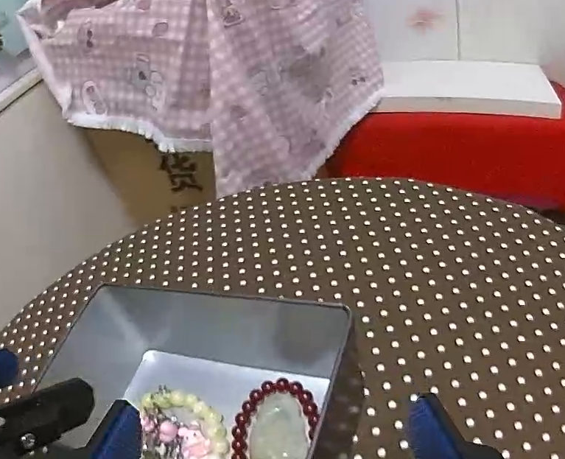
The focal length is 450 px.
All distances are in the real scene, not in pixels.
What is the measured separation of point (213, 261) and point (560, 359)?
9.85 inches

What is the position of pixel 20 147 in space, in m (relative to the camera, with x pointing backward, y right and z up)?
(-0.866, -0.562, 0.196)

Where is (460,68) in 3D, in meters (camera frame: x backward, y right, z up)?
(-1.314, 0.557, 0.526)

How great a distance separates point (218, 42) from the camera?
2.475ft

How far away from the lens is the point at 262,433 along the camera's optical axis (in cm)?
21.9

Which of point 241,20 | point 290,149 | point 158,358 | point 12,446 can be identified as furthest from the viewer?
point 290,149

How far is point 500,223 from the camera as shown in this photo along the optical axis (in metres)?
0.309

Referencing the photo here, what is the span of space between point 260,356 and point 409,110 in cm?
112.1

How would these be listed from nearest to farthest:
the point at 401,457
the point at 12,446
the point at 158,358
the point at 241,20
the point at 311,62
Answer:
the point at 12,446 → the point at 401,457 → the point at 158,358 → the point at 241,20 → the point at 311,62

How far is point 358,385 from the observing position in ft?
0.691

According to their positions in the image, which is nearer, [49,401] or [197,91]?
[49,401]

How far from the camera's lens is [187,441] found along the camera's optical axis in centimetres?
22.5

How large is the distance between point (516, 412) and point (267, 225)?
0.231 m

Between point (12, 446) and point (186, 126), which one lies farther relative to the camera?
point (186, 126)

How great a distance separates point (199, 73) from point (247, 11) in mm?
159

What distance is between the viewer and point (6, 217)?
2.754ft

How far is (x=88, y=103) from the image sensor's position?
3.028 ft

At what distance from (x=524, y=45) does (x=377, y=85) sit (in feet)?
1.809

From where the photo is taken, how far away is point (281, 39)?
91.3 centimetres

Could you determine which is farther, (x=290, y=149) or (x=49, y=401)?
(x=290, y=149)

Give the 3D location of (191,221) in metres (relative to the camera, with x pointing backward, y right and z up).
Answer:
(-0.394, -0.079, 0.008)

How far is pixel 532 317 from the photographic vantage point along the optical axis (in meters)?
0.244

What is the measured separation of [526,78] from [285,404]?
4.387ft
